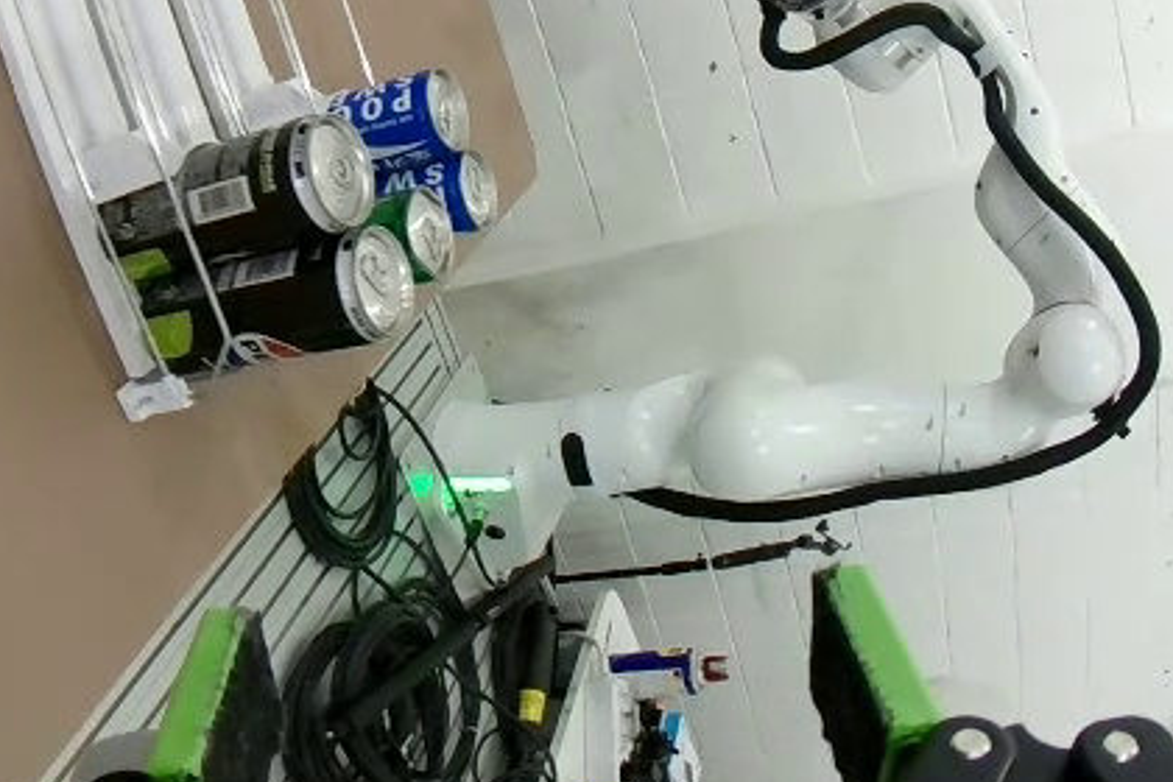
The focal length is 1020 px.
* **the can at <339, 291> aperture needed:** 0.049 m.
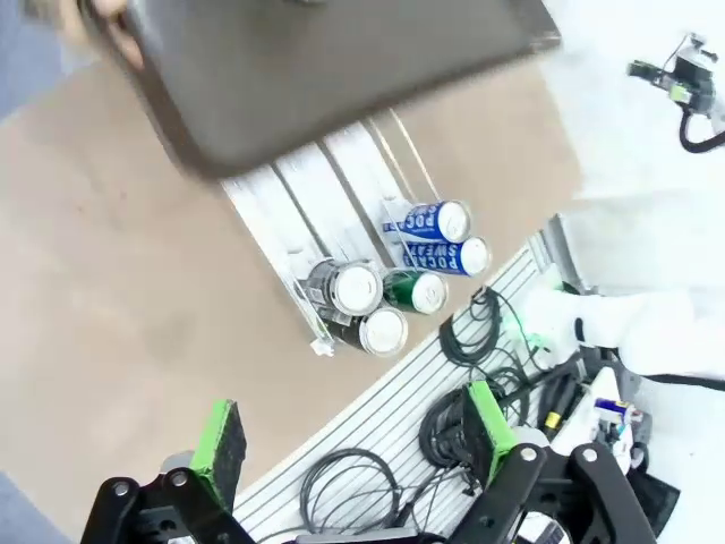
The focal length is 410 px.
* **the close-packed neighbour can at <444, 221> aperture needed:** 0.043 m.
